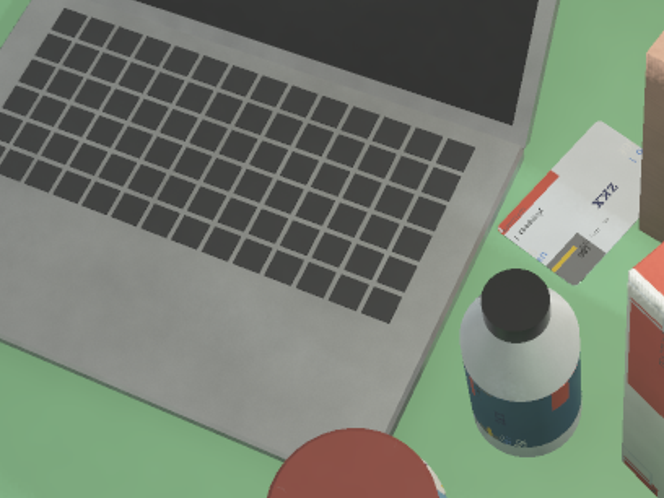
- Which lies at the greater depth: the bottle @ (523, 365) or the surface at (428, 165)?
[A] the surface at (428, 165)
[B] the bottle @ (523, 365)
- A
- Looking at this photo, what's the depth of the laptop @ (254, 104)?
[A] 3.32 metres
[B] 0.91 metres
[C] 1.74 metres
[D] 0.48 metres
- B
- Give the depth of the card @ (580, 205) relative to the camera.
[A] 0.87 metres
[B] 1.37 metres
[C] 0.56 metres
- A
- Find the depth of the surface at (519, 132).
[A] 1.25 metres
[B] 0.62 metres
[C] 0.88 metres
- C
